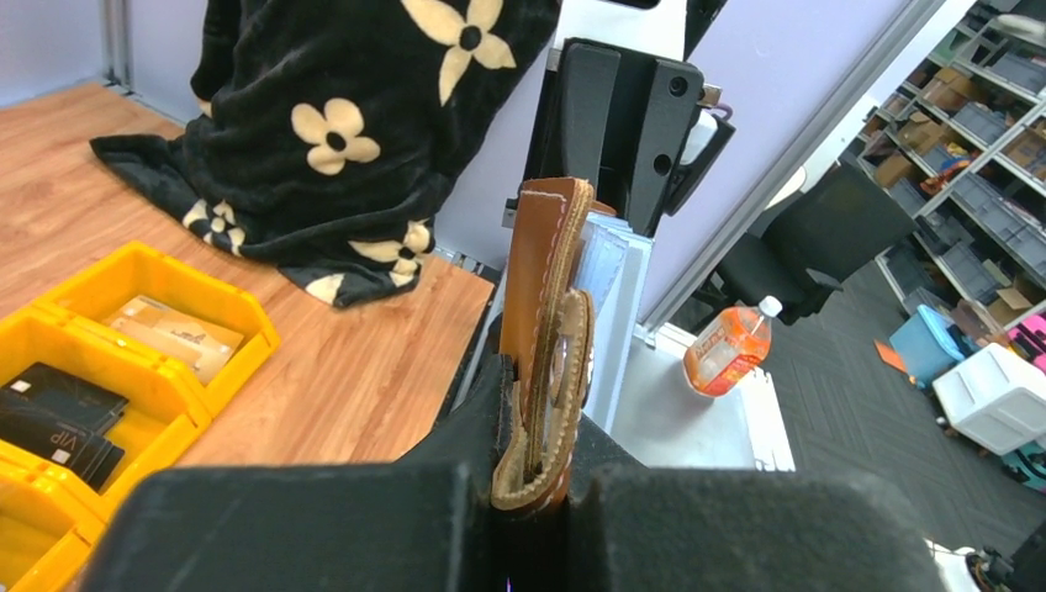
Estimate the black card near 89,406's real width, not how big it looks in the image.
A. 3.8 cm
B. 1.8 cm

A

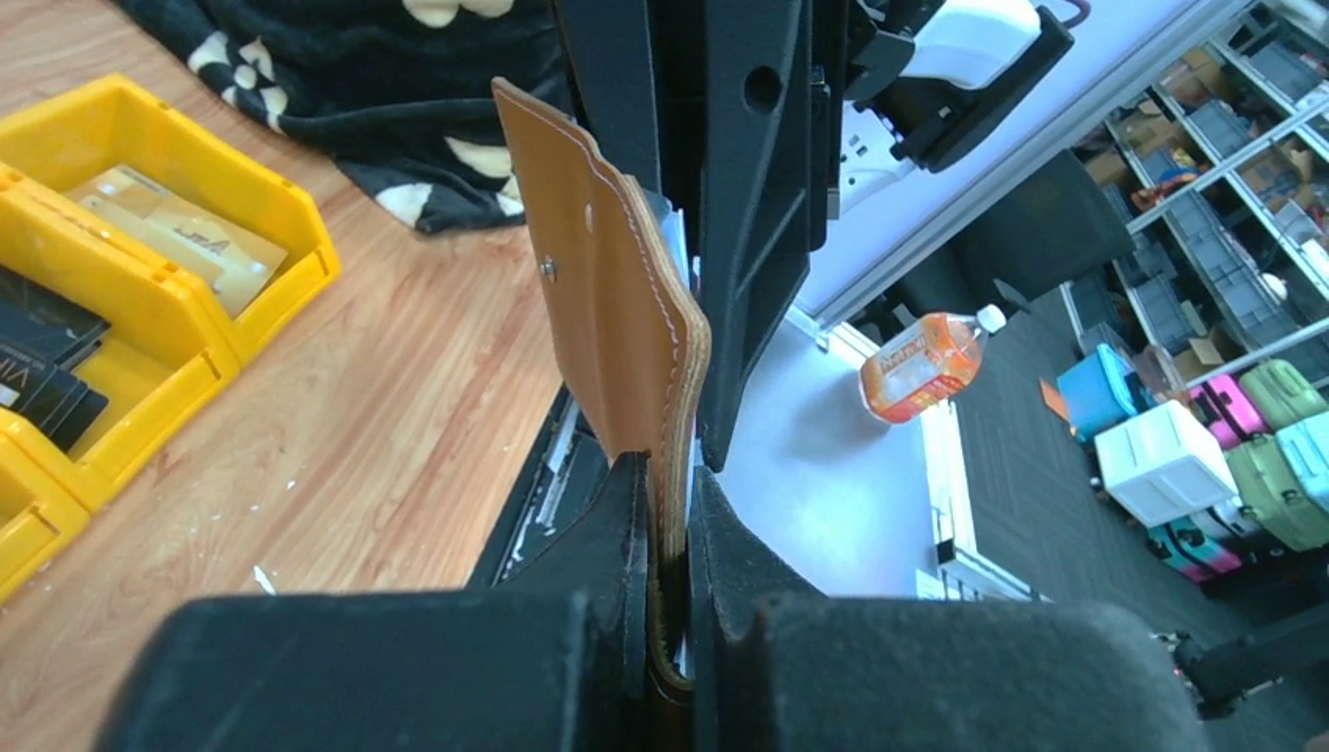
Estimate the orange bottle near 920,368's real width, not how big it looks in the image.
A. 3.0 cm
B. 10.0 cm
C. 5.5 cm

B

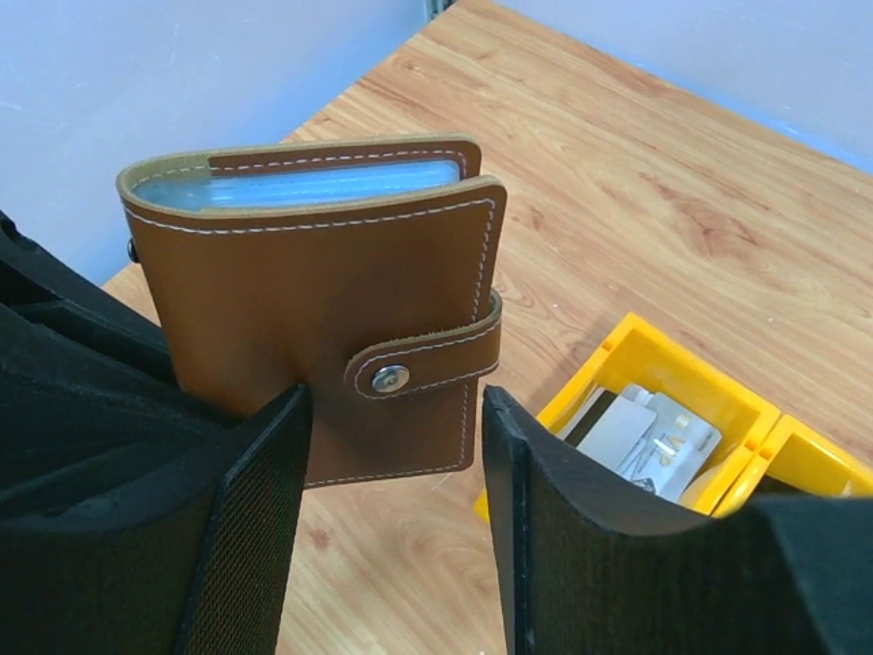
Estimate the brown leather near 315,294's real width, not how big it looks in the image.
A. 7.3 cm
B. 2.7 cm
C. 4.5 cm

A

